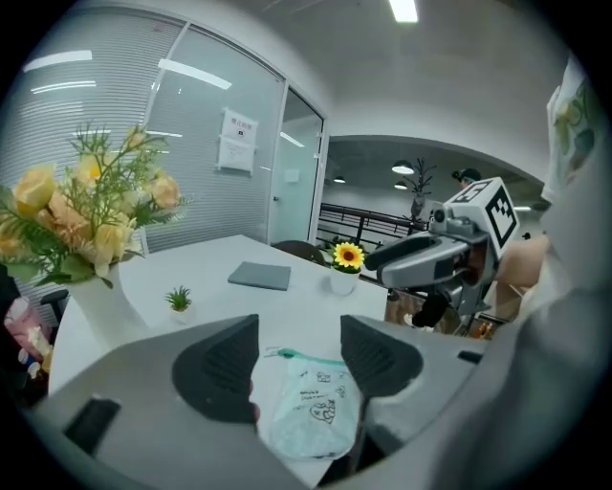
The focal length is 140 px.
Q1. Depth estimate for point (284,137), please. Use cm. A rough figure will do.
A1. The depth is 210 centimeters.

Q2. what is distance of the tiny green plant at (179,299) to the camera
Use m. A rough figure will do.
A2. 0.27 meters.

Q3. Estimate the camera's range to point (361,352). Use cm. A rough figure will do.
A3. I'd estimate 7 centimeters.

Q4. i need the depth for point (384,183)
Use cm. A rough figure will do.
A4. Roughly 387 centimeters.

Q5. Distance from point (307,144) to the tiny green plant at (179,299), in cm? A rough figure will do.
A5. Around 257 centimeters, point to point.

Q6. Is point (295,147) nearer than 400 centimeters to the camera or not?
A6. Yes

